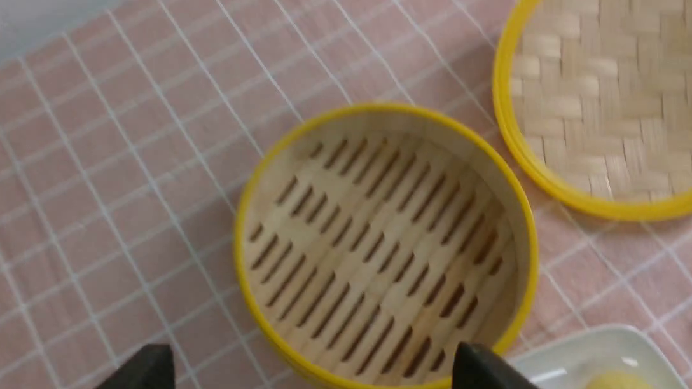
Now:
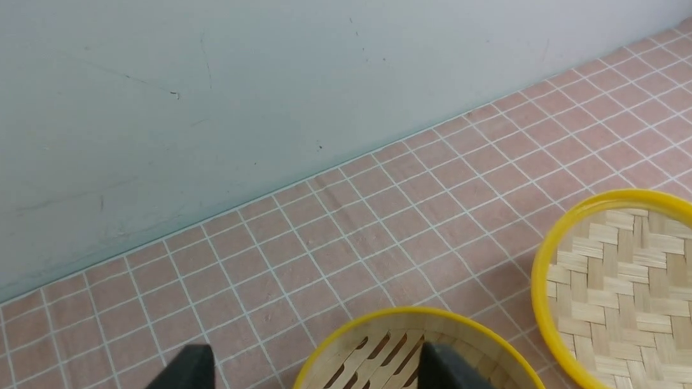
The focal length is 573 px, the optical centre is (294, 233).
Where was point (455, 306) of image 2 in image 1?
[422, 99]
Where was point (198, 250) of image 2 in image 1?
[107, 43]
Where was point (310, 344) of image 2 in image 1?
[256, 155]
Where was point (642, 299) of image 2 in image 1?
[627, 80]
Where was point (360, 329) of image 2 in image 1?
[313, 135]
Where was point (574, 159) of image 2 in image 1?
out of view
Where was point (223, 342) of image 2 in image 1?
[156, 157]
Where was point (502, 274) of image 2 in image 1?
[474, 56]
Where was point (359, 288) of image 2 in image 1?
[310, 84]
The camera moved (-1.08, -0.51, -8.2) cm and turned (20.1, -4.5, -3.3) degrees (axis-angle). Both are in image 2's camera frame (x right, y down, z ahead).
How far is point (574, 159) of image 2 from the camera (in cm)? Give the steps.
In image 1: out of view, so can't triangulate
Estimated depth: about 71.8 cm
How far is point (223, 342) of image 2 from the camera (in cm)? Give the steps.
In image 1: (156, 157)
Lens distortion: small
Without the rotation = (156, 157) rotated by (-20.1, 4.5, 3.3) degrees = (200, 353)
Parallax in x = 200 - 223 = -23 px
Pixels from centre = 200 - 294 = -94 px
Depth = (focal length * move right - pixels from centre * move ahead) / parallax = (573 * (-1.08) - (-94) * (-8.2)) / (-23) = (-618.84 - 770.8) / (-23) = -1389.64 / (-23) = 60.4 cm
